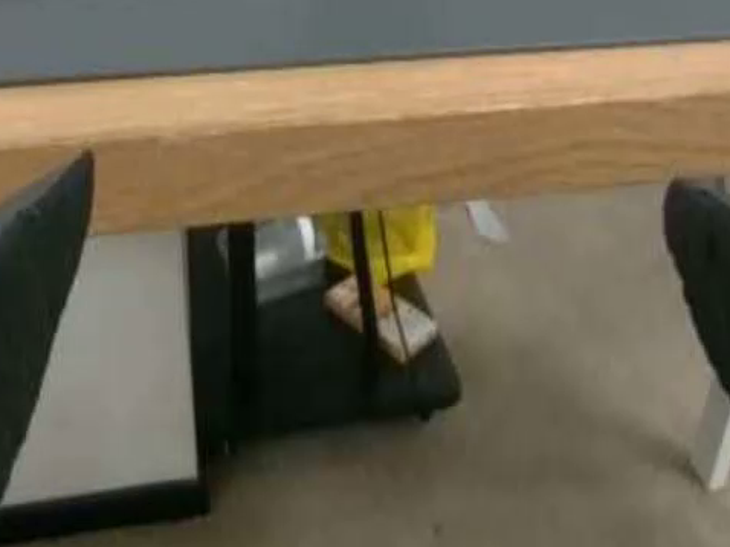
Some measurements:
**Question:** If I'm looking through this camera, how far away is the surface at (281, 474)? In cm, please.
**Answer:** 120.2

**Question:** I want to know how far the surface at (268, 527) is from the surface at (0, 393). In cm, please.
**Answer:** 107.2

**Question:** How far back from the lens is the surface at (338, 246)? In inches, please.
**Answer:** 58.7

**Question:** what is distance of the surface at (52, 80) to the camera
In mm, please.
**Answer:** 221

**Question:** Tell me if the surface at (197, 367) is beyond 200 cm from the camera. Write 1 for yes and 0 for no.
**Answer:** 0

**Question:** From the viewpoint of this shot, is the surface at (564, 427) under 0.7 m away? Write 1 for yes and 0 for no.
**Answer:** 0

